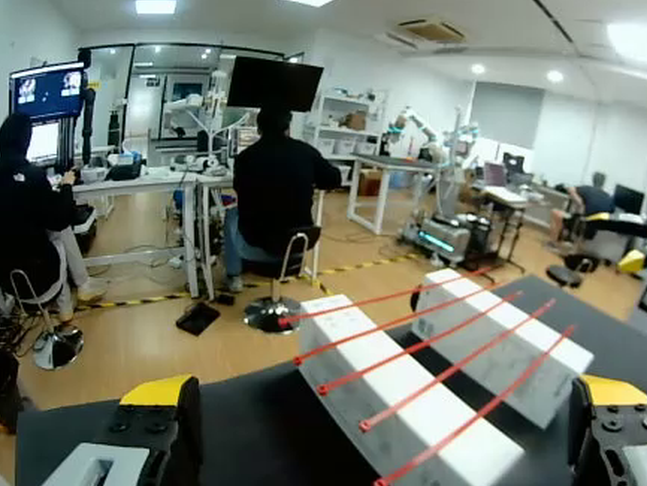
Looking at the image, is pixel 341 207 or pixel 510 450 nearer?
pixel 510 450

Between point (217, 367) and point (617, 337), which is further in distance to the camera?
point (217, 367)

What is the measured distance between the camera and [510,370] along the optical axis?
1.127 ft

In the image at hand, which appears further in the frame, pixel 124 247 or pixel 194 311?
pixel 124 247

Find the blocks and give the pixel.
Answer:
(413,453)

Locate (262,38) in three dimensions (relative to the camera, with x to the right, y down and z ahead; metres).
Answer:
(-1.272, -3.572, 4.712)

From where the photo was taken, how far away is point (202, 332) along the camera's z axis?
5.206ft

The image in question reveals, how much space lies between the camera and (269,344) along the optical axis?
1579 mm

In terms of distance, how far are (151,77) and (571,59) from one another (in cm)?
616.2

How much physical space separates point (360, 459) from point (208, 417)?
0.180 metres

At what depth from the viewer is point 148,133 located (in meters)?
4.449

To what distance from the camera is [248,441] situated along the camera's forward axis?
0.294 meters

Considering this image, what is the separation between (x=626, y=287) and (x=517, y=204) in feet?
7.445

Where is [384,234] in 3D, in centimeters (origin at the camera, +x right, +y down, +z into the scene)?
(64.1, -9.4, 328.6)

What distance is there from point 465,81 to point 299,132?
344.8 cm

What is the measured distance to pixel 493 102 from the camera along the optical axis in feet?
15.920

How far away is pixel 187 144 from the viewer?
302.4cm

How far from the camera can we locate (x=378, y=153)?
4998 mm
